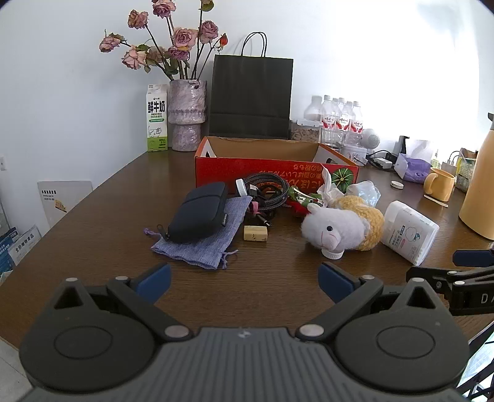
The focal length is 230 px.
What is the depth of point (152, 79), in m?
0.72
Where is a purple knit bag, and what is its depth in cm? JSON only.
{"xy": [201, 247], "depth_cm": 26.9}
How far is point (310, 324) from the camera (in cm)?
6.2
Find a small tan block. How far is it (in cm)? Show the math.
Pixel: (255, 233)
Endpoints: (243, 233), (267, 234)
Size in pixels = sqrt((267 - 243)**2 + (234 - 233)**2) = 24 px
Physical size ~ 3.3 cm
Depth = focal length * physical size / size in pixels = 230 * 3.3 / 24 = 31.6 cm
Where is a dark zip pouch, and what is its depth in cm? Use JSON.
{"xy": [199, 212], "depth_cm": 28.4}
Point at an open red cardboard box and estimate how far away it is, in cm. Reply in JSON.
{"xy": [247, 168], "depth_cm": 41.0}
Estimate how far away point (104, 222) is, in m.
0.32
